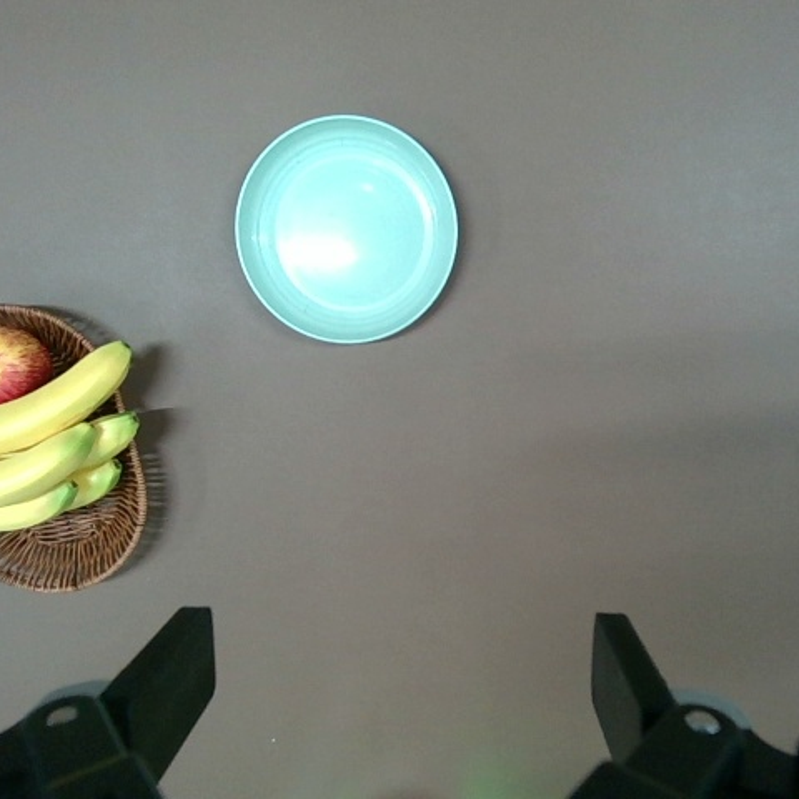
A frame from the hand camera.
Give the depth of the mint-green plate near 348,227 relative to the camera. roughly 59.2cm
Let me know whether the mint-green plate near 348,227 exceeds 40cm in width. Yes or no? no
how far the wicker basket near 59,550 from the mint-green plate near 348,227 roughly 43.2cm
